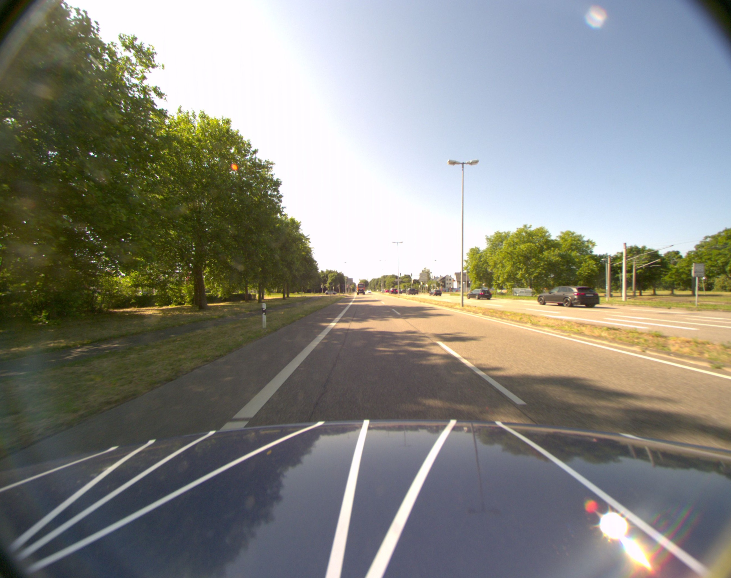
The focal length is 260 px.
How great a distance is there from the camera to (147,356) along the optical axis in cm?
709

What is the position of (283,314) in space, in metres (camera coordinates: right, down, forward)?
(-5.84, 1.56, 17.91)

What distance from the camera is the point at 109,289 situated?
22711 mm

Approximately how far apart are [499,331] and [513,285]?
49.6m

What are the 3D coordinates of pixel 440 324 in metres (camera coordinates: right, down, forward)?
(3.29, 1.44, 11.49)

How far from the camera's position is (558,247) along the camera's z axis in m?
48.9

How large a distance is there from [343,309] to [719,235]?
4791cm

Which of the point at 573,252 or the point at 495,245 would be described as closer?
the point at 573,252

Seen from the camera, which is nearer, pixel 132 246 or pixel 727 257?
pixel 132 246

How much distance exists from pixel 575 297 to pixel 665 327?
9.85 meters

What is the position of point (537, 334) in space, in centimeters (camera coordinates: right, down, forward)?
(571, 142, 857)

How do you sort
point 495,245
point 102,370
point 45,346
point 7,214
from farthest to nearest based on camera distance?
point 495,245
point 45,346
point 7,214
point 102,370

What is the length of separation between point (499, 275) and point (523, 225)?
1110 centimetres

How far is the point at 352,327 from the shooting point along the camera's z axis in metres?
11.1

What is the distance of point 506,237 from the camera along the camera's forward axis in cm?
6462

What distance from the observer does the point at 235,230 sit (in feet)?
70.3

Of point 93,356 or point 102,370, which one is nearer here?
point 102,370

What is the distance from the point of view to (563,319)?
12.5m

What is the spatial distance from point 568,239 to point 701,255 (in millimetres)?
25076

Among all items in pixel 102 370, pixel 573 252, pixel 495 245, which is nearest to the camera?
pixel 102 370

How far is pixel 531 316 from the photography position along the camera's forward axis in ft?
43.8

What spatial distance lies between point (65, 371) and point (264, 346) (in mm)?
4199

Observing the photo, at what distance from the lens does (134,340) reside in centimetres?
1012
